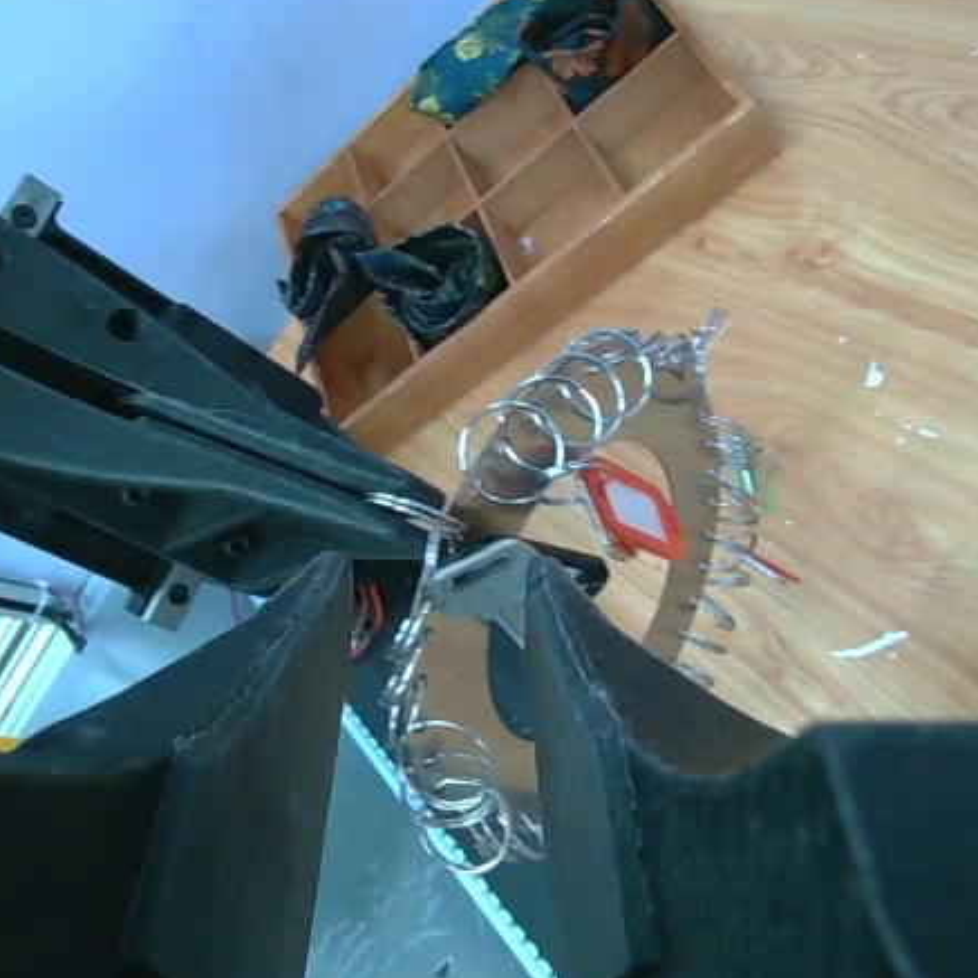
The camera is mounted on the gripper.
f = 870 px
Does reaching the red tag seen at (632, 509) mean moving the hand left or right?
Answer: Right.
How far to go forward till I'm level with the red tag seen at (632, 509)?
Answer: 1.7 in.
